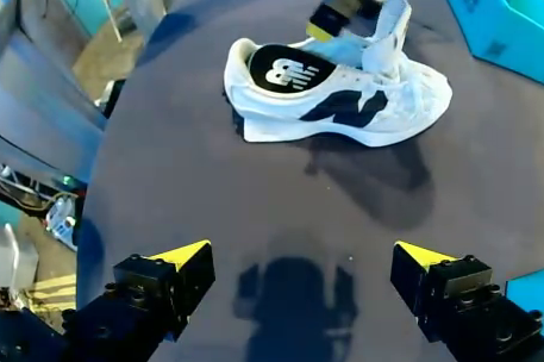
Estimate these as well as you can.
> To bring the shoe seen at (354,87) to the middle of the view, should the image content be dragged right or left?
left
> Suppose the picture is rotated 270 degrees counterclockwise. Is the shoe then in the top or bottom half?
bottom
